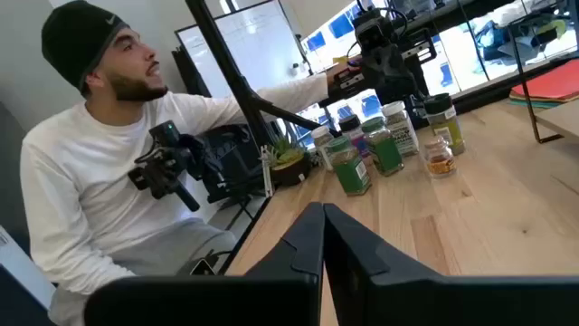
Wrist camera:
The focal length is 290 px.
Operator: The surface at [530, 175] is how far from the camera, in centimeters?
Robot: I'd estimate 36.4 centimeters.
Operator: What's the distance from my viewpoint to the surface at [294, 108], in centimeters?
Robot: Around 76.5 centimeters.
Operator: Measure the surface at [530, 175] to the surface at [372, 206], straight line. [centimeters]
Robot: About 21.0 centimeters apart.
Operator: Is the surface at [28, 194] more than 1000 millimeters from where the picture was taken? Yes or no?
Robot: No
